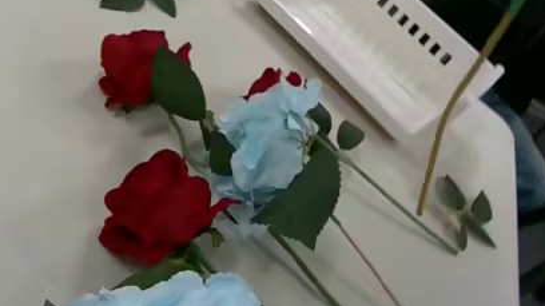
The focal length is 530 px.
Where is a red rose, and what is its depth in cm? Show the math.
Position in the image: (158, 209)
Edges: (113, 252), (193, 176)
Size in pixels = sqrt((193 - 113)^2 + (252 - 176)^2) = 110 px
Physical size: about 7.5 cm
Distance from the camera = focal length * physical size / size in pixels = 530 * 7.5 / 110 = 36.1 cm
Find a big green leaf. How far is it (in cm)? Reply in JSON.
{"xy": [307, 202], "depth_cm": 39.8}
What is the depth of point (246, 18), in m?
0.758
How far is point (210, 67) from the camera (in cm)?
61.6
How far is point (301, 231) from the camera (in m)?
0.379
